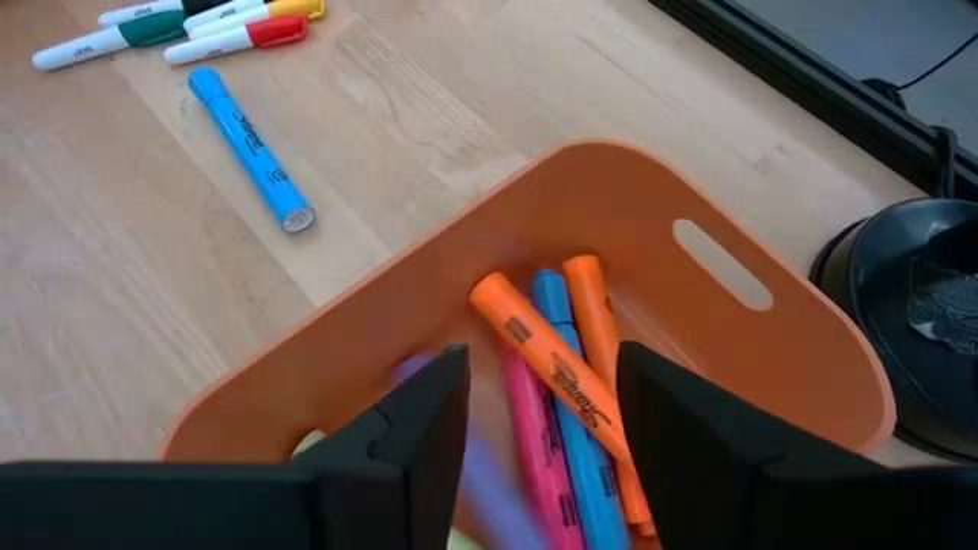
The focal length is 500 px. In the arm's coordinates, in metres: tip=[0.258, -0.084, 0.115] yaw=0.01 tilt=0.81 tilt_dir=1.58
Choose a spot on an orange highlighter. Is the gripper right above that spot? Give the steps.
Orange highlighter: pixel (524, 329)
Spot straight below the gripper: (517, 435)
Error right in the picture ≈ 0.002 m
Error up in the picture ≈ 0.040 m
Picture right, in the arm's axes = (cos(yaw), sin(yaw)) = (cos(0.01), sin(0.01)) = (1.000, 0.010)
Picture up, in the arm's axes = (-sin(yaw), cos(yaw)) = (-0.010, 1.000)
Move = error right × picture right + error up × picture up = 0.002 × (1.000, 0.010) + 0.040 × (-0.010, 1.000) = (0.002, 0.040) m
Target = tip + move = (0.258, -0.084) + (0.002, 0.040) = (0.260, -0.044) m
Length of the move = √(0.002² + 0.040²) = 0.040 m
Lined up (within 0.02 m)? 0.040 ≥ 0.02, so no
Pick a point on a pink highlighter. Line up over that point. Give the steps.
Pink highlighter: pixel (531, 399)
Spot straight below the gripper: (517, 435)
Error right in the picture ≈ 0.005 m
Error up in the picture ≈ 0.014 m
Picture right, in the arm's axes = (cos(yaw), sin(yaw)) = (cos(0.01), sin(0.01)) = (1.000, 0.010)
Picture up, in the arm's axes = (-sin(yaw), cos(yaw)) = (-0.010, 1.000)
Move = error right × picture right + error up × picture up = 0.005 × (1.000, 0.010) + 0.014 × (-0.010, 1.000) = (0.005, 0.014) m
Target = tip + move = (0.258, -0.084) + (0.005, 0.014) = (0.263, -0.070) m
Length of the move = √(0.005² + 0.014²) = 0.015 m
Already lined up (within 0.02 m)? 0.015 < 0.02, so yes
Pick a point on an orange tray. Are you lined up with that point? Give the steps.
Orange tray: pixel (599, 200)
Spot straight below the gripper: (517, 435)
Error right in the picture ≈ 0.035 m
Error up in the picture ≈ 0.092 m
Picture right, in the arm's axes = (cos(yaw), sin(yaw)) = (cos(0.01), sin(0.01)) = (1.000, 0.010)
Picture up, in the arm's axes = (-sin(yaw), cos(yaw)) = (-0.010, 1.000)
Move = error right × picture right + error up × picture up = 0.035 × (1.000, 0.010) + 0.092 × (-0.010, 1.000) = (0.034, 0.092) m
Target = tip + move = (0.258, -0.084) + (0.034, 0.092) = (0.292, 0.008) m
Length of the move = √(0.034² + 0.092²) = 0.098 m
Lined up (within 0.02 m)? 0.098 ≥ 0.02, so no
